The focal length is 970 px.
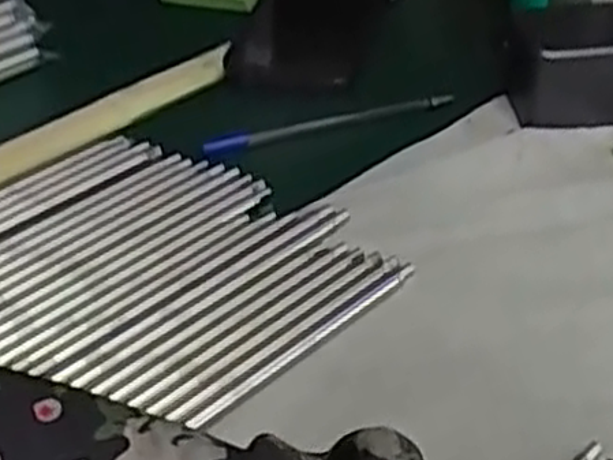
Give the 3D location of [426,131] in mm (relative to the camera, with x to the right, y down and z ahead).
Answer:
(65, -53, 526)

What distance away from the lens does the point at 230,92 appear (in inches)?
22.51

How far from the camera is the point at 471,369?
385 millimetres

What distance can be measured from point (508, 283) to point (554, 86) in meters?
0.134

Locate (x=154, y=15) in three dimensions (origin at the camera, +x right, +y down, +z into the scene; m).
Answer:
(-0.104, -0.148, 0.681)

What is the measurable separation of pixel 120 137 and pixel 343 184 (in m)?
0.132

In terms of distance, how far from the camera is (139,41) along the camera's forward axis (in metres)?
0.664

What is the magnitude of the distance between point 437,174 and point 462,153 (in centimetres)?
1.7

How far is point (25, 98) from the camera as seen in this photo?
620 mm

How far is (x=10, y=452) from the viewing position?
0.793 ft

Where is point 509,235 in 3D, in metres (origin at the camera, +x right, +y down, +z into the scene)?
(0.095, 0.003, 0.449)

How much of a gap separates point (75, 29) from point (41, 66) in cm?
3.3

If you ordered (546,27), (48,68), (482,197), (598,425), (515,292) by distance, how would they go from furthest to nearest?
(48,68)
(546,27)
(482,197)
(515,292)
(598,425)

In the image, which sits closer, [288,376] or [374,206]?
[288,376]

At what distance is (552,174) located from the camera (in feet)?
1.567

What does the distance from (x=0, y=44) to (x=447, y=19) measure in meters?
0.314

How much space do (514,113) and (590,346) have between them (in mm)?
174

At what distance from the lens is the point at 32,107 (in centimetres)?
62.2

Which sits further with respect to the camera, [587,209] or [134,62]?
[134,62]

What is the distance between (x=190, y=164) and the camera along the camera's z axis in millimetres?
503

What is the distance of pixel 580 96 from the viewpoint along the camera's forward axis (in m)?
0.513

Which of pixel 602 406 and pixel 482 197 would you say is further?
pixel 482 197

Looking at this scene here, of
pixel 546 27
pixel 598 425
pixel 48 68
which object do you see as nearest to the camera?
pixel 598 425
